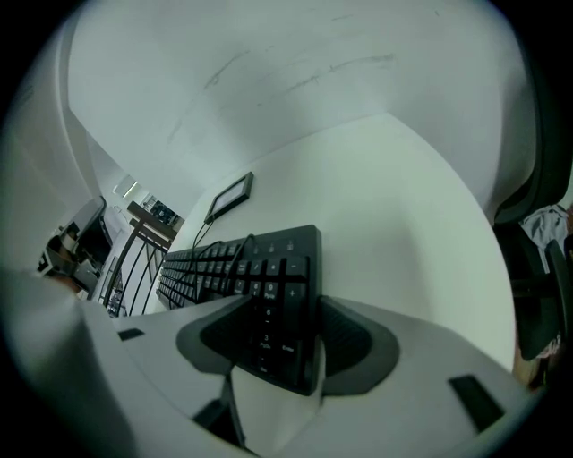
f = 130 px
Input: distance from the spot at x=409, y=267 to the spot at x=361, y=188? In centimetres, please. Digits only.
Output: 11.1
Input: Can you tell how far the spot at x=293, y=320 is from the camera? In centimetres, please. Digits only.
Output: 9.3
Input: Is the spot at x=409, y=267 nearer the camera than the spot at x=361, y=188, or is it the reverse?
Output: spot at x=409, y=267
